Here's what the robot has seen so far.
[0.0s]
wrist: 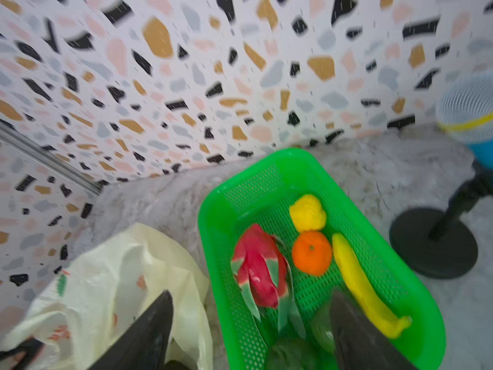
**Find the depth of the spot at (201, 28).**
Around 37.7 cm.

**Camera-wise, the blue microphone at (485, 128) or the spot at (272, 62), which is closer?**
The blue microphone at (485, 128), I think.

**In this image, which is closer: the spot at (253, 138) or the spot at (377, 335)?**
the spot at (377, 335)

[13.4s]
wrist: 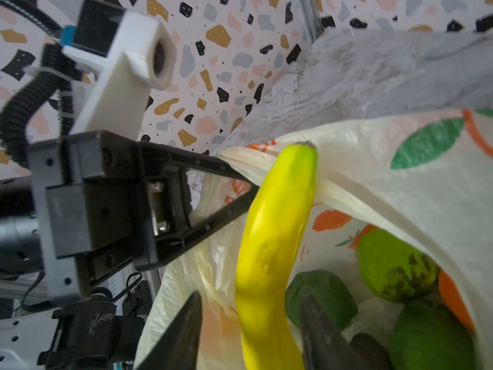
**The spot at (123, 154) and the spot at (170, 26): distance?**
About 47.9 cm apart.

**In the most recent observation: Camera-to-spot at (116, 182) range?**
That's 10.3 cm.

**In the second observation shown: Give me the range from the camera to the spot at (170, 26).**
Approximately 45.3 cm.

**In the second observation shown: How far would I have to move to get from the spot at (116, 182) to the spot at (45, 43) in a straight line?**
Approximately 47.1 cm.

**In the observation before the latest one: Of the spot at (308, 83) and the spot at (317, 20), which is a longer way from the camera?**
The spot at (308, 83) lies farther out.

